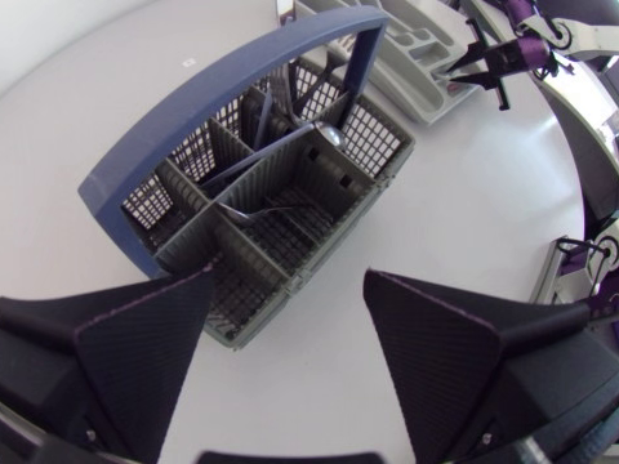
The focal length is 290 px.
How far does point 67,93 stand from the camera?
30.9cm

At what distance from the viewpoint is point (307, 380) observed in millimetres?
267

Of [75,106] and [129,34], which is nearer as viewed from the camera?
[75,106]

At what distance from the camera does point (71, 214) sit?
10.38 inches

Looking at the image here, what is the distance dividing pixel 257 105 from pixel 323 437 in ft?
1.091

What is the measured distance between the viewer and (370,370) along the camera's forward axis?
0.923 feet

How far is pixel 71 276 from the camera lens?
0.244m

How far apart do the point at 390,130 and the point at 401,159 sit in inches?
1.37

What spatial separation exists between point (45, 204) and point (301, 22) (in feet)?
1.204

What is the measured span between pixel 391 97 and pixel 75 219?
46.1cm

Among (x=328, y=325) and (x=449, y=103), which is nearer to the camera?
(x=328, y=325)

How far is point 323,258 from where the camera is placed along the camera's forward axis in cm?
19.5

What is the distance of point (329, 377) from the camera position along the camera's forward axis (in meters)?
0.272

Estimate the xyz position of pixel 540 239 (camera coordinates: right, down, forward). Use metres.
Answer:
(0.401, 0.021, 0.390)

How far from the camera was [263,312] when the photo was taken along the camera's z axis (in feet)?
0.550

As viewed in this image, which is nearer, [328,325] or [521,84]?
[328,325]

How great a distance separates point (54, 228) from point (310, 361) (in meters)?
0.332

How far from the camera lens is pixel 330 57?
0.223 m

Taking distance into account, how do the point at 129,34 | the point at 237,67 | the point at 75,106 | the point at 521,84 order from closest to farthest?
the point at 237,67
the point at 75,106
the point at 129,34
the point at 521,84

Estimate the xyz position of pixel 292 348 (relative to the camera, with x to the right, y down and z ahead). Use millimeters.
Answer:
(-16, 116, 275)

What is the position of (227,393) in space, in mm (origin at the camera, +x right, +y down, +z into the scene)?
(-77, 161, 248)

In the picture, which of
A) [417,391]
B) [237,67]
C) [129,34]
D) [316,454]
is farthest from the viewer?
[129,34]

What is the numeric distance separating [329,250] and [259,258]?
0.155 feet
